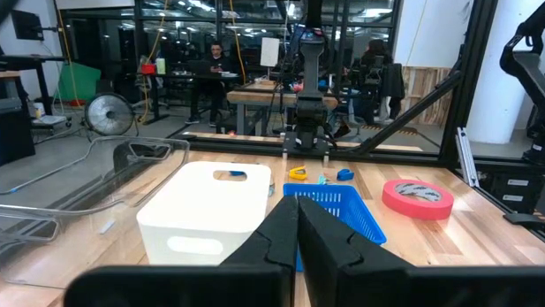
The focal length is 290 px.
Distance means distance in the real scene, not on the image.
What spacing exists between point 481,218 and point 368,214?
10.82 inches

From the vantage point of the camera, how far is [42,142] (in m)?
3.489

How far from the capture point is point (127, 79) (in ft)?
13.455

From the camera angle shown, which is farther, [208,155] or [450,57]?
[450,57]

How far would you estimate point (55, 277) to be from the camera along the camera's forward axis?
327mm

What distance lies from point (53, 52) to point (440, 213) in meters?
4.677

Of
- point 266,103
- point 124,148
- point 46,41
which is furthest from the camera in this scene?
point 46,41

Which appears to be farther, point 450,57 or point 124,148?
point 450,57

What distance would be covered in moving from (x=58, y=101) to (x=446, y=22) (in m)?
5.334

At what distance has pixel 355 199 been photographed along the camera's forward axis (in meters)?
0.442

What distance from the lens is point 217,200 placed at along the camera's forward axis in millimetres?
489

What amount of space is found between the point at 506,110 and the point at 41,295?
4329mm

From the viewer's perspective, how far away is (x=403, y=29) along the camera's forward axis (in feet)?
12.223

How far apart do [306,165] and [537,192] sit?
606 mm

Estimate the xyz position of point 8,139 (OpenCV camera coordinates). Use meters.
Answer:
(-2.704, -0.145, 2.889)

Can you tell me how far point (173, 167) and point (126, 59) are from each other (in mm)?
4294

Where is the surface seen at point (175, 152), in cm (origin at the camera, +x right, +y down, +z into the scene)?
(-25.8, -0.2, 75.8)

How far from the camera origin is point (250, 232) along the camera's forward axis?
29.2cm

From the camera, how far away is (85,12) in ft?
13.370

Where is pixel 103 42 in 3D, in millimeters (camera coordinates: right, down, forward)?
(-2483, -1639, 4184)

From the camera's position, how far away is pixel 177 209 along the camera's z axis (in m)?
0.405

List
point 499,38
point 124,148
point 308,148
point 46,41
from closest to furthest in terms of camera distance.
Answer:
point 124,148
point 308,148
point 499,38
point 46,41

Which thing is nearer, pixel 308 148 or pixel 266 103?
pixel 308 148
